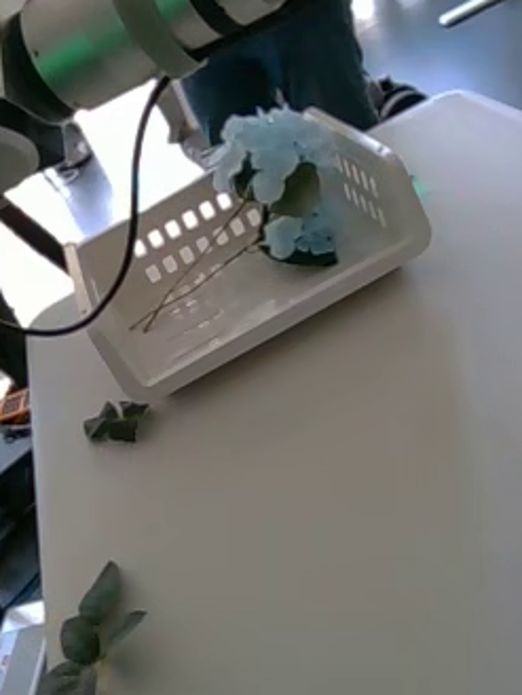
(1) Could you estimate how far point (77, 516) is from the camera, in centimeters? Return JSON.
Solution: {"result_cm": 80.0}
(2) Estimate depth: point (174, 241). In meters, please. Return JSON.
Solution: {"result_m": 1.061}
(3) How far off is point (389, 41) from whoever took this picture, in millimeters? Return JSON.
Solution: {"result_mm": 3668}
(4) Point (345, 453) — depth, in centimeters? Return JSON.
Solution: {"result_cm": 72.3}
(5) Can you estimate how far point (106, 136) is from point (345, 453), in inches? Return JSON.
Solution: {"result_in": 139.3}
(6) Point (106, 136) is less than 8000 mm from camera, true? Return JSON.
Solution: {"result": true}
